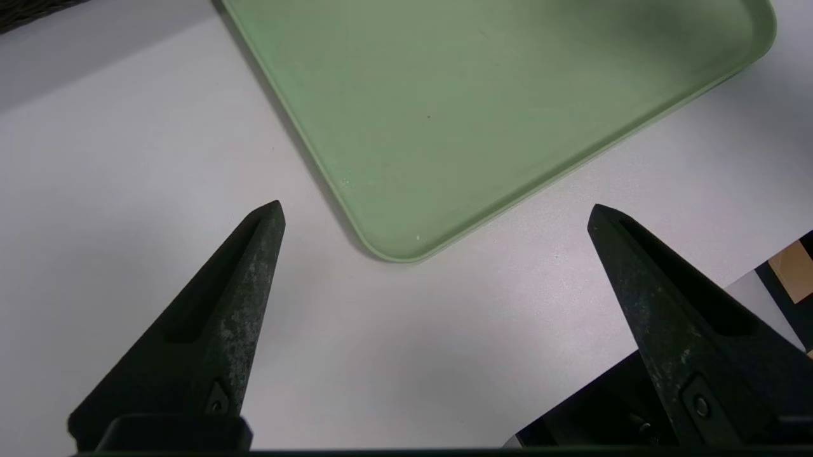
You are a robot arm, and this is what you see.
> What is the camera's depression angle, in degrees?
82
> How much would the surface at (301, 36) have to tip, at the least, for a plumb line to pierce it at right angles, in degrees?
0
